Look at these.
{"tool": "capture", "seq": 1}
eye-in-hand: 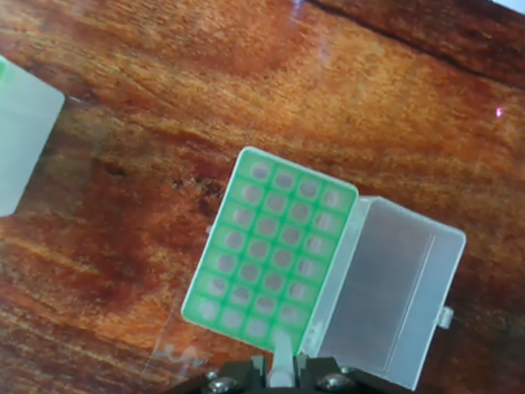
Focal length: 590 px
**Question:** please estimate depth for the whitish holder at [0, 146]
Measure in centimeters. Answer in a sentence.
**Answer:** The distance between the lens and the whitish holder at [0, 146] is 45.0 centimetres.

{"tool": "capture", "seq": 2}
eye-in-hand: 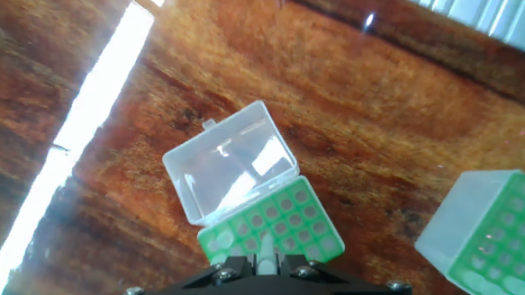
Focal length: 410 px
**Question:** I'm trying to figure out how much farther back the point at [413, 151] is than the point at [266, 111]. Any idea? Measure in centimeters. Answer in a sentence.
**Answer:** From the viewpoint, the point at [413, 151] is farther than the point at [266, 111] by approximately 7.1 centimetres.

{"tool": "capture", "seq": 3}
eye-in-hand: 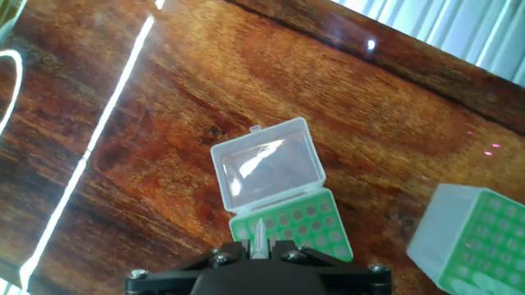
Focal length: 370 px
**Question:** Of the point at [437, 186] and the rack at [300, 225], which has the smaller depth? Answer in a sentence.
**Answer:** Of the rack at [300, 225] and the point at [437, 186], the one nearer the lens is the rack at [300, 225].

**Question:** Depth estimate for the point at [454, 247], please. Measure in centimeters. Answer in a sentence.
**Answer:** The point at [454, 247] appears at a camera distance of 42.4 centimetres.

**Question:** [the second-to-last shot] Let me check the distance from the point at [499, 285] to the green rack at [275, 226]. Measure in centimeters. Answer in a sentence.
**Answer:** Going straight from the point at [499, 285] to the green rack at [275, 226] covers 21.7 centimetres.

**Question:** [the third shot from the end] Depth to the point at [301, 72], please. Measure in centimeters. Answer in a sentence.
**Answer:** The point at [301, 72] is at a depth of 52.9 centimetres.

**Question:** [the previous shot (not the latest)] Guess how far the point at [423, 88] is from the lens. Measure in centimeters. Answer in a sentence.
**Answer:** The point at [423, 88] lies at roughly 51.9 centimetres from the camera.

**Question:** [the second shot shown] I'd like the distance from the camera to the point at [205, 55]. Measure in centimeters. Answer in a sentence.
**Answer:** Measured from the camera, the point at [205, 55] is 54.1 centimetres away.

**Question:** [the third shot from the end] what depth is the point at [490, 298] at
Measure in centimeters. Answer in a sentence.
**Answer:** The depth of the point at [490, 298] is 52.3 centimetres.

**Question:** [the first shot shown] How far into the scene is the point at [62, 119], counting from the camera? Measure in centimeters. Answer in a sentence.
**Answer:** The range from the camera to the point at [62, 119] is 53.5 centimetres.

